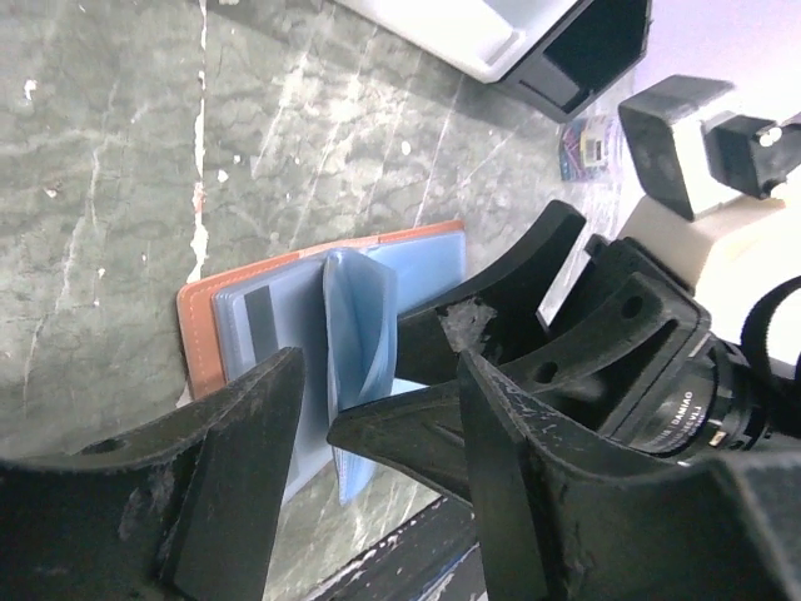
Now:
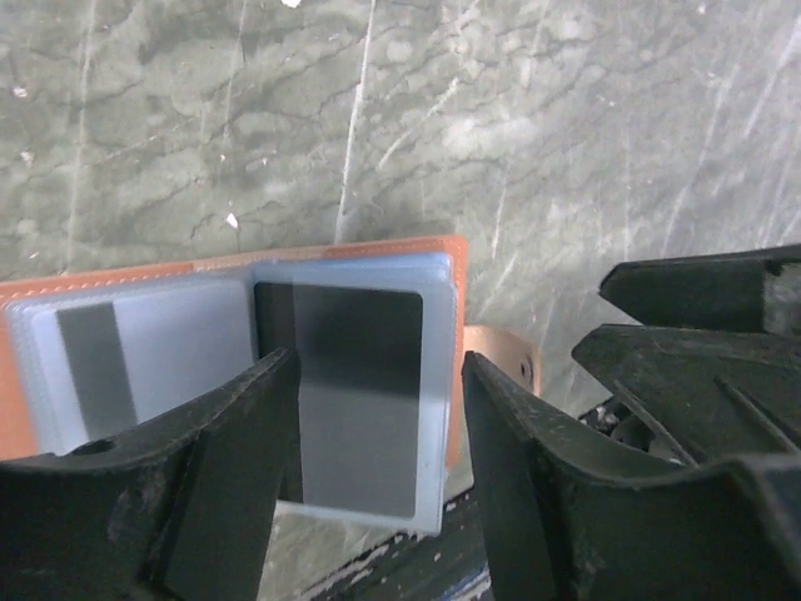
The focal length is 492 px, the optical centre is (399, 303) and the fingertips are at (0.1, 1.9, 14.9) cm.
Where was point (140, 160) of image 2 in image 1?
[330, 214]
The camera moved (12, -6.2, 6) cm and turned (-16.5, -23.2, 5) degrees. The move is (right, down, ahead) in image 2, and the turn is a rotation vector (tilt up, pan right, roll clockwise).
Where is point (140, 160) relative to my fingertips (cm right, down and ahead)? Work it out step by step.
Same point in image 1: (330, 214)
Lens distortion: small
Without the rotation = (330, 214) rotated by (16.5, 23.2, -5) degrees = (522, 47)
Parallax in x = 522 − 140 = 382 px
Pixels from centre = 522 − 399 = 123 px
Depth = (focal length × move right − pixels from centre × move ahead) ÷ parallax = (492 × 12 − 123 × 6) ÷ 382 = (5904 − 738) ÷ 382 = 5166 ÷ 382 = 13.5 cm
Right of the camera = (x − centre x) × depth ÷ focal length = (140 − 399) × 13.5 ÷ 492 = -7.1 cm
Down from the camera = (y − centre y) × depth ÷ focal length = (160 − 303) × 13.5 ÷ 492 = -3.9 cm
From the fingertips = (right, down, depth) − fingertips = (-7.1, -3.9, 13.5) − (0.1, 1.9, 14.9) = (-7.2, -5.8, -1.4) cm
Between the fingers? no
